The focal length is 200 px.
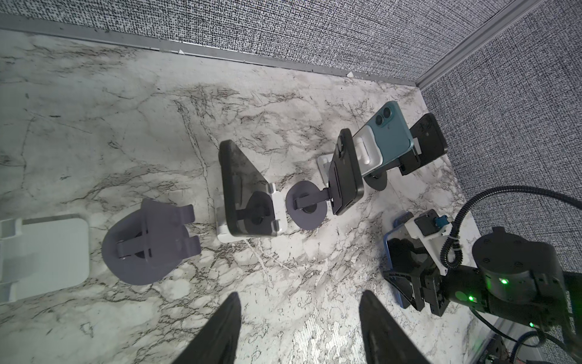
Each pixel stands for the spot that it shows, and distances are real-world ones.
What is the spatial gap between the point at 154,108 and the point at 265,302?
0.310 m

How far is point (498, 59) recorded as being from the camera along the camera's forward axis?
1.986 feet

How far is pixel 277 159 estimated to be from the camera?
1.220 ft

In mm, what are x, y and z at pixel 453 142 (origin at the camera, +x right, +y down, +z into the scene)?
(551, -149, 728)

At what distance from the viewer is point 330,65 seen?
549mm

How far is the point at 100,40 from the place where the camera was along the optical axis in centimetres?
29.9

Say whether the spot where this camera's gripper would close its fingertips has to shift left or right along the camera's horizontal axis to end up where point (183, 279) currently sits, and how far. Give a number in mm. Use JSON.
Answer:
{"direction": "left", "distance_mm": 147}

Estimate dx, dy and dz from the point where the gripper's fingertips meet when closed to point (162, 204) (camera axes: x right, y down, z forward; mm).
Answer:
(-142, -34, 117)

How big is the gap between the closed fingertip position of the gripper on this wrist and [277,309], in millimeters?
241

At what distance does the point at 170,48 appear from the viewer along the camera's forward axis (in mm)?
350

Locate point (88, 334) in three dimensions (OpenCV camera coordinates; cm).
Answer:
(-21.7, 14.1, 20.9)

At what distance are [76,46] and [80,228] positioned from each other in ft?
0.766

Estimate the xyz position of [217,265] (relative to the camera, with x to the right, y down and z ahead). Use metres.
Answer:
(-0.113, 0.101, 0.281)

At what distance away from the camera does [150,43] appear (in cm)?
33.6

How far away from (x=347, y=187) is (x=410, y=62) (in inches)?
25.72

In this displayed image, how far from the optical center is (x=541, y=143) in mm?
561

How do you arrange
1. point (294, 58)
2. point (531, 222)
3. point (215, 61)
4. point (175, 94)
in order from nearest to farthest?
point (175, 94) < point (215, 61) < point (294, 58) < point (531, 222)

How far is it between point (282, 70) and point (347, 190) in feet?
1.093

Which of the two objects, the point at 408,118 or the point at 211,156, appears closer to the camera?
the point at 211,156

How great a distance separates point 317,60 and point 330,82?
69mm

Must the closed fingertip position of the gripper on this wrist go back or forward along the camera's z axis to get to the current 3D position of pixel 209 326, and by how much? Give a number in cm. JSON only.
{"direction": "back", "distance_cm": 2.3}

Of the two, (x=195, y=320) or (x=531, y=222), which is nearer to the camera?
(x=195, y=320)

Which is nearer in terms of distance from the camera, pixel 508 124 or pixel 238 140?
pixel 238 140

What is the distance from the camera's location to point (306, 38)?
1.492 feet

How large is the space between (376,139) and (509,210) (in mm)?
635

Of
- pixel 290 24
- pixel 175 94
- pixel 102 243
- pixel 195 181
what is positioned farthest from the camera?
pixel 290 24

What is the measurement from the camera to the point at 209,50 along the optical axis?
0.385m
